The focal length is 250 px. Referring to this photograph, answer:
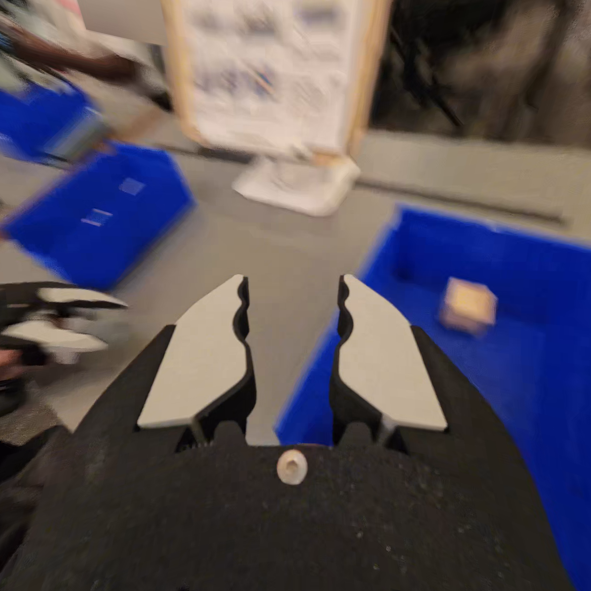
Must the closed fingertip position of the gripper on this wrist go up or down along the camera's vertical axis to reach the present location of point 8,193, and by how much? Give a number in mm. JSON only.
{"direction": "up", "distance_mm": 280}

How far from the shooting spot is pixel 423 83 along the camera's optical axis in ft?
5.305

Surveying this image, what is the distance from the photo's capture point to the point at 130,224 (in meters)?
0.455

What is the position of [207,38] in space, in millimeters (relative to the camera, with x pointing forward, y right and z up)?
(354, -125, 368)

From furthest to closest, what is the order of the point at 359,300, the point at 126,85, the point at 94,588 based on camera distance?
the point at 126,85 → the point at 359,300 → the point at 94,588

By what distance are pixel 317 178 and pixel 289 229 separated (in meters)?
0.141

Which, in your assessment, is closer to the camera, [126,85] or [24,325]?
[24,325]

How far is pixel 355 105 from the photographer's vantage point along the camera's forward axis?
0.298m

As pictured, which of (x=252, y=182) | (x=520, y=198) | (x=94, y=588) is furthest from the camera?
(x=252, y=182)

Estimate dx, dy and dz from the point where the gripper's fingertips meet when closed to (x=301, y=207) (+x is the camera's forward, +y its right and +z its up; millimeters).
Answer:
(335, 12, 160)

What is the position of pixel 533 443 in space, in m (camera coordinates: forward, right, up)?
(0.236, 0.227, -0.141)

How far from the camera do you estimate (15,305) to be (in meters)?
0.307

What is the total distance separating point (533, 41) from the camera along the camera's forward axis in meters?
2.035

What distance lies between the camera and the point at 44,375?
39.3cm

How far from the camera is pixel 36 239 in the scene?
49.8 cm

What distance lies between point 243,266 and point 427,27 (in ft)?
5.727

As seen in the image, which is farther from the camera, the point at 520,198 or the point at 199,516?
the point at 520,198

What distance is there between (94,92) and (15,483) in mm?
1333

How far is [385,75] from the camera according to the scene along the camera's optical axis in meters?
1.912

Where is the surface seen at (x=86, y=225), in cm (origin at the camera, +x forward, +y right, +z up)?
(55.6, -47.0, 15.7)

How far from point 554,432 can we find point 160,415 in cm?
32.1

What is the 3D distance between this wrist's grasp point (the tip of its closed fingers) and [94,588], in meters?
0.123

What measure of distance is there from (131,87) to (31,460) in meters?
1.345

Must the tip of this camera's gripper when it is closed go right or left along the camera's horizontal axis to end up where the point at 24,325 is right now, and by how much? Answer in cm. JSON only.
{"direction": "left", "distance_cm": 32.5}

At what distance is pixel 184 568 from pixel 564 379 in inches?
13.36

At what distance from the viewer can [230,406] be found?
0.223 ft

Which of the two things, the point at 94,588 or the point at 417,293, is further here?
the point at 417,293
